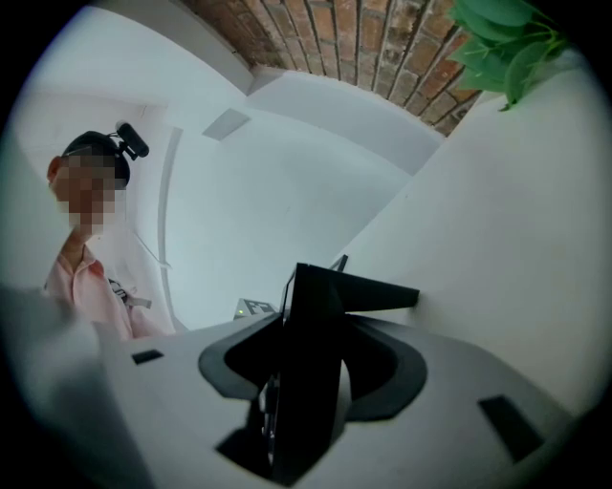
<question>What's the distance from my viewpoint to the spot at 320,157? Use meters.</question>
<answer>From the viewpoint of this photo, the spot at 320,157 is 0.587 m away.</answer>
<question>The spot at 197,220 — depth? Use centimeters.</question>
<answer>Looking through the camera, the spot at 197,220 is about 84.9 cm away.</answer>
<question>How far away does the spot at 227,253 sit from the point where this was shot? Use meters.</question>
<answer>Along the camera's viewing axis, the spot at 227,253 is 0.862 m out.</answer>
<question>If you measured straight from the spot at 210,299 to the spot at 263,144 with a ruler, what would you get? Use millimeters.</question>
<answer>Measured point to point, the spot at 210,299 and the spot at 263,144 are 1237 mm apart.</answer>
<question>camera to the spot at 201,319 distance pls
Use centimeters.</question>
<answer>The distance from the camera to the spot at 201,319 is 124.5 cm.</answer>
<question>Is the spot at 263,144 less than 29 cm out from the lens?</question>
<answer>No.</answer>
